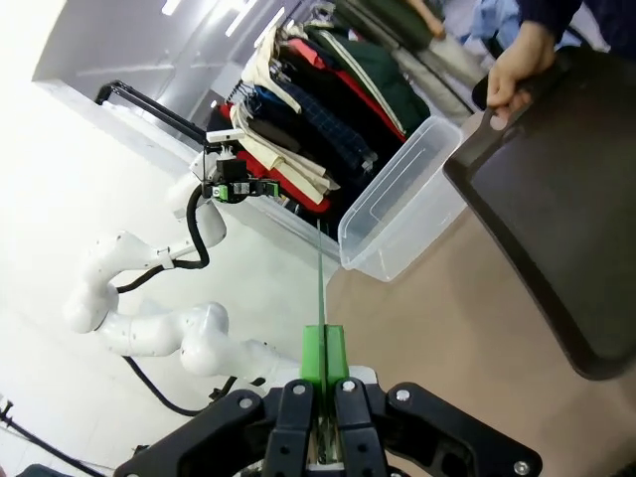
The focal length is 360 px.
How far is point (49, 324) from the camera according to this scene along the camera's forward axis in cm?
219.6

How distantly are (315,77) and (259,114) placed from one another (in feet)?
1.206

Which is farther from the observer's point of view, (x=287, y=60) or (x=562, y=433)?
(x=287, y=60)

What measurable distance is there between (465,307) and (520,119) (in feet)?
0.924

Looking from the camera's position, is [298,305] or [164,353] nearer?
[164,353]

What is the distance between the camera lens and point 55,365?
90.12 inches

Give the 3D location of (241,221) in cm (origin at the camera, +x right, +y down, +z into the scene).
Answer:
(-41.1, -13.8, 188.3)

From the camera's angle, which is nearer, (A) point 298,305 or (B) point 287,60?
(B) point 287,60

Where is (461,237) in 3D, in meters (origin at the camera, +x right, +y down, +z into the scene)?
(0.243, -0.017, 0.578)

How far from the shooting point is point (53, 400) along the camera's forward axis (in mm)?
2025

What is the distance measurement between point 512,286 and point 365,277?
0.407 metres

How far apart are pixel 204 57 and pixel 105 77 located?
2.469 metres

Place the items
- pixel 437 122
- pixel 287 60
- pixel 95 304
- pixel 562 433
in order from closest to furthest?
pixel 562 433 < pixel 437 122 < pixel 95 304 < pixel 287 60

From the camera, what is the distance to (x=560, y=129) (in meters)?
0.356

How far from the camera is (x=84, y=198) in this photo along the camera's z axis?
1.755 m

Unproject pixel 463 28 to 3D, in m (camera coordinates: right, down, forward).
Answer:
(1.757, -2.654, 3.531)

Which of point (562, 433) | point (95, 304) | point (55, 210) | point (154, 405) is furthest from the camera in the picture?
point (154, 405)

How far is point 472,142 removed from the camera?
0.456 metres

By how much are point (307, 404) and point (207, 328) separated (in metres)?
0.800

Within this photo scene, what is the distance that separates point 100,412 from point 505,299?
3.116 meters

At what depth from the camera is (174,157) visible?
189.4cm

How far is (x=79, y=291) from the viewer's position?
73.6 centimetres

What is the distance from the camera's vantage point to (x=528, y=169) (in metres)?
0.383
